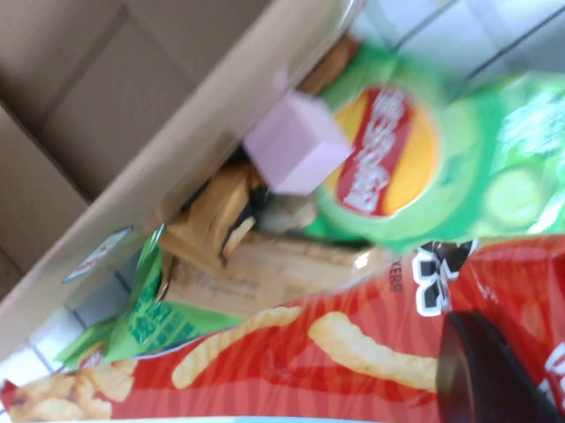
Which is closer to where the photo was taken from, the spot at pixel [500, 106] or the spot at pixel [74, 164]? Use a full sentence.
Of the spot at pixel [500, 106] and the spot at pixel [74, 164], the lower depth value goes to the spot at pixel [500, 106].

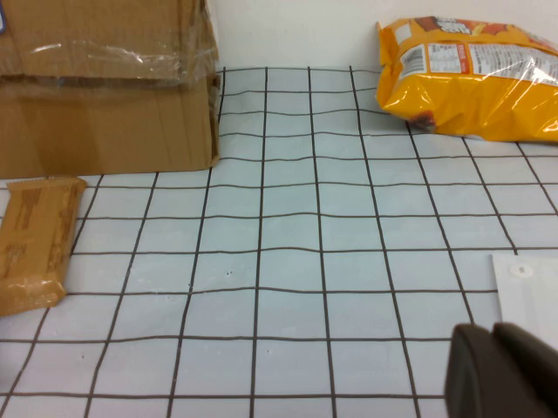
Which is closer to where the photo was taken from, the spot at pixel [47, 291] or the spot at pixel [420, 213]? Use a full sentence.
Of the spot at pixel [47, 291] and the spot at pixel [420, 213], the lower depth value goes to the spot at pixel [47, 291].

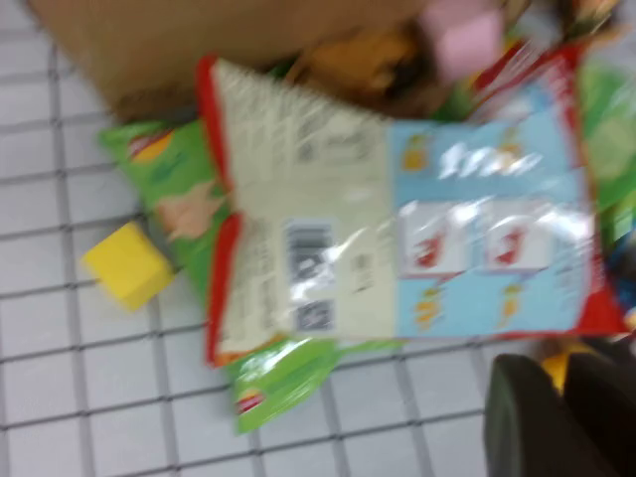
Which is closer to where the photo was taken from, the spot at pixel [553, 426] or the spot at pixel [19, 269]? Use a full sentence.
Of the spot at pixel [553, 426] and the spot at pixel [19, 269], the lower depth value goes to the spot at pixel [553, 426].

